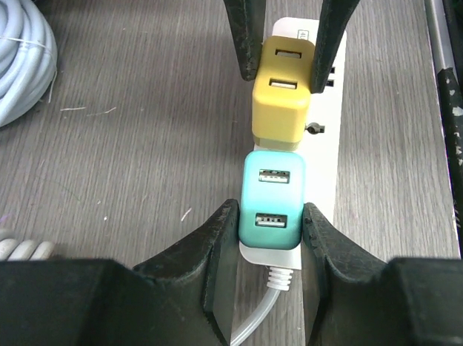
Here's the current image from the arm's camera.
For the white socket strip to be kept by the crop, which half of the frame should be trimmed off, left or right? left
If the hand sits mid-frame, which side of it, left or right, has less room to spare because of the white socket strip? right
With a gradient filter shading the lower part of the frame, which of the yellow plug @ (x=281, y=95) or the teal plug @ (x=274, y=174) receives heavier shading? the teal plug
